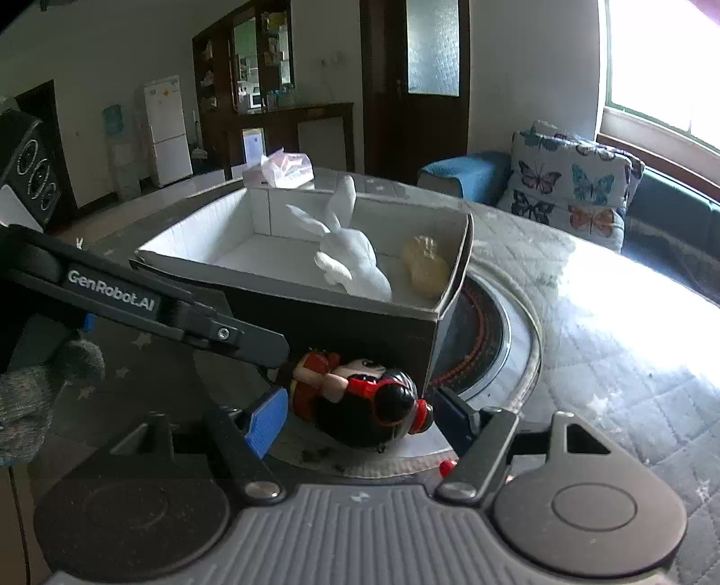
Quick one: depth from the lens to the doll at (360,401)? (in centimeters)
~16.1 cm
